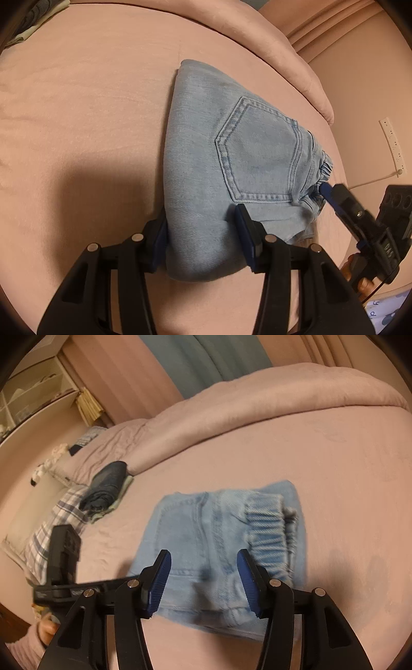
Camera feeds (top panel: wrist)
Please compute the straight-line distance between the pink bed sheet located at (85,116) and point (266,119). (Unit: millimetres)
around 170 millimetres

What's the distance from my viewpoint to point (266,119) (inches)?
around 5.9 inches

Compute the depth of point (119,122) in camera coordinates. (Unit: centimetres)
around 11.5 centimetres

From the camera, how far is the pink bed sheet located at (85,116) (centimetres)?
around 9.9 centimetres

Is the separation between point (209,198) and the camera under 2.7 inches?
no

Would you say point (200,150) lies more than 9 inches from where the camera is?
no

